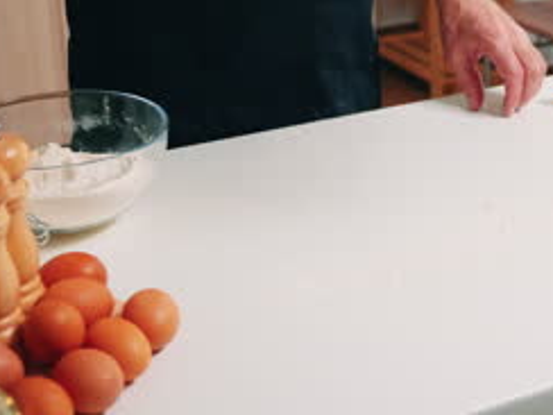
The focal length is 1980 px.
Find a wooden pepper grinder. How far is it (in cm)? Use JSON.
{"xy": [16, 207], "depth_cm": 181.3}
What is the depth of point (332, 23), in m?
2.626
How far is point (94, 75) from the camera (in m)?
2.620
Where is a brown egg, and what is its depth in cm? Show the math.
Pixel: (84, 298)
Edges: (50, 286), (114, 307)
Size in pixels = sqrt((114 - 50)^2 + (307 - 286)^2) = 67 px
Physical size: about 6.0 cm
Distance from the camera = focal length * physical size / size in pixels = 1980 * 6.0 / 67 = 177.3 cm
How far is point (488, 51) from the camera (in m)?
2.393
